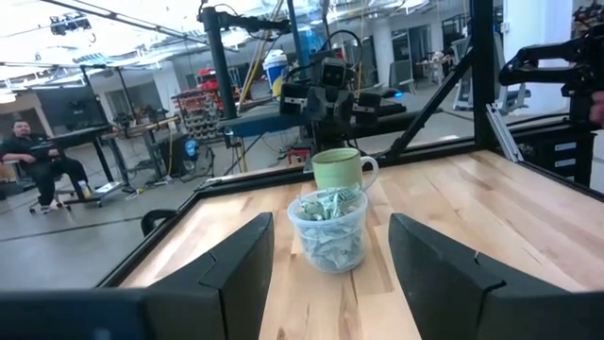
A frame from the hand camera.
How far off is the point at x=442, y=24 from whoever took this picture?
Options: 1437 mm | 2220 mm | 3429 mm
3429 mm
How much further from the lens than the point at x=446, y=221 is the point at x=140, y=193?
Options: 27721 mm | 6027 mm | 12926 mm | 2810 mm
2810 mm
What's the range from the camera to the point at x=366, y=252?
Options: 194 mm | 392 mm
392 mm
hey which is further back, the point at x=398, y=324 or the point at x=31, y=35
Options: the point at x=31, y=35 | the point at x=398, y=324
the point at x=31, y=35
How far does the point at x=446, y=221 sit from the point at x=398, y=324?
Options: 316 mm | 193 mm | 515 mm
193 mm
How far from the camera would you say the point at x=317, y=321 is?
Options: 200 mm | 304 mm
304 mm
Could you work out the distance between the point at x=317, y=321 and the point at x=31, y=35?
Options: 2465 mm | 4604 mm
4604 mm
Let me check the distance from the point at x=442, y=24 to the point at x=366, y=252.
Options: 2618 mm | 3828 mm | 5597 mm | 1791 mm
3828 mm
